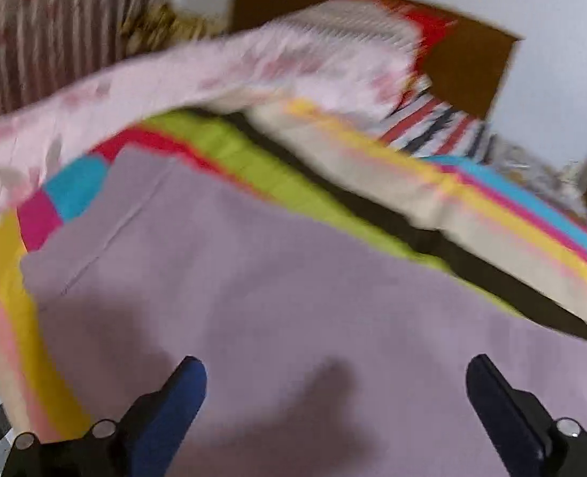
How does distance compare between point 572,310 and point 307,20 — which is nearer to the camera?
point 572,310

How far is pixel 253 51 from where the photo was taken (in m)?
1.12

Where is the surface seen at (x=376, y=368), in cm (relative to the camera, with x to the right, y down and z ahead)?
(4.6, 7.3, 17.3)

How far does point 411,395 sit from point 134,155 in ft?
0.83

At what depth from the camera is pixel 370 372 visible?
17.0 centimetres

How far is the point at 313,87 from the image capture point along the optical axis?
860 millimetres

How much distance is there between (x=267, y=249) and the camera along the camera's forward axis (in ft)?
0.74

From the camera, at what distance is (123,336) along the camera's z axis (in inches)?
6.10

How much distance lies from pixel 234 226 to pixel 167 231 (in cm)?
4.8

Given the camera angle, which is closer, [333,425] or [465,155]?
[333,425]

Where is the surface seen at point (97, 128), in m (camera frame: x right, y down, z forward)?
(-0.334, -0.190, 0.463)

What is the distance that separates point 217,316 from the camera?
0.18 meters

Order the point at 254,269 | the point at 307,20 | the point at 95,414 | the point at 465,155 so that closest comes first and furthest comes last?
the point at 95,414 < the point at 254,269 < the point at 465,155 < the point at 307,20

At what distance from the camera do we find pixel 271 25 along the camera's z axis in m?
1.17

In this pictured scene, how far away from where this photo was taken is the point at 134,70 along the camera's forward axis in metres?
0.81

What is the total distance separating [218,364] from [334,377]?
0.208 feet

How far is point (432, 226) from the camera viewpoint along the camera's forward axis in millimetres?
291

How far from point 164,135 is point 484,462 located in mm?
407

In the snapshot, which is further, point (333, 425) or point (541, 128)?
point (541, 128)

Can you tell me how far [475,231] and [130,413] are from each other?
33.1cm

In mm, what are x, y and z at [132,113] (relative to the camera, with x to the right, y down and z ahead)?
(-293, -227, 513)

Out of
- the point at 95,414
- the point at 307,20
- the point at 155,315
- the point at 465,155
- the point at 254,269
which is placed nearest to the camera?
the point at 95,414

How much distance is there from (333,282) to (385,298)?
3.6 cm
